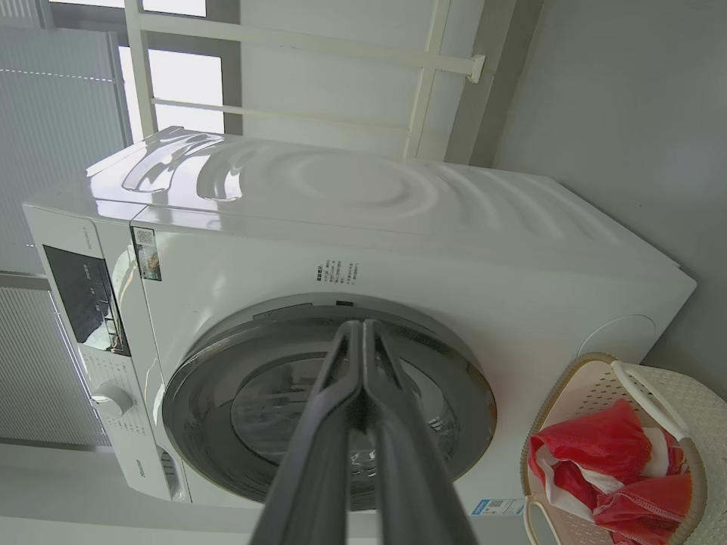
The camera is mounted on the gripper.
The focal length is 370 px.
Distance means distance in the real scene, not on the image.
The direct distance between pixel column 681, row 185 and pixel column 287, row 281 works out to 0.562 m.
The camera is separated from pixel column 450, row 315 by 0.463 m.
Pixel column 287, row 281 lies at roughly 0.429 m from the camera.
